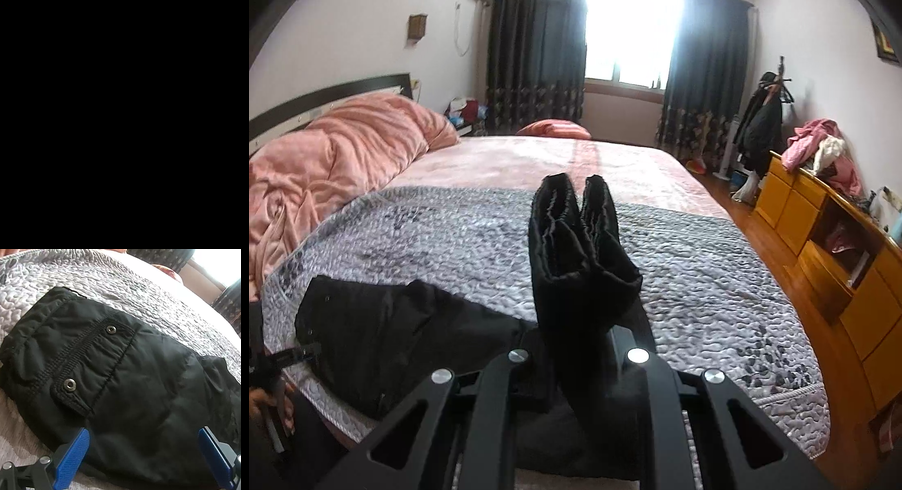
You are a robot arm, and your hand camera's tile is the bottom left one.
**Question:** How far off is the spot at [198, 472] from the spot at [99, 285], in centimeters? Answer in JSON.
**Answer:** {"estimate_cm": 40.4}

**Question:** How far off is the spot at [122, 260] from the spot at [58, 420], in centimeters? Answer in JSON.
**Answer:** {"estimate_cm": 95.5}

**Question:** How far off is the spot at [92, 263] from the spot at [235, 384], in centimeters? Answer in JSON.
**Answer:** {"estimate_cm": 56.0}

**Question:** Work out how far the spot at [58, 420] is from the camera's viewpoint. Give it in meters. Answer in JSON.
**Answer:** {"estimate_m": 0.111}

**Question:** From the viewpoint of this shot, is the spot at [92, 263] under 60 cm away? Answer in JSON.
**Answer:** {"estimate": true}

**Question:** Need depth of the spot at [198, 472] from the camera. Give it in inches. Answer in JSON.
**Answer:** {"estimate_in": 5.0}

